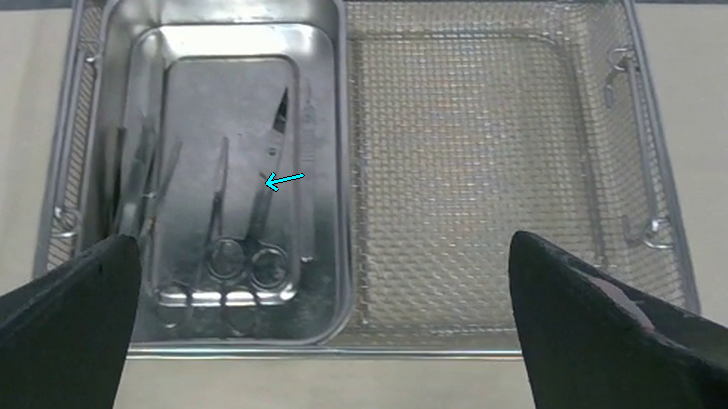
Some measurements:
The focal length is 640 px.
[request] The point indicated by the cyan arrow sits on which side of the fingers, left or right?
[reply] left
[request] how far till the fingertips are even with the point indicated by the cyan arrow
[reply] approx. 180 millimeters
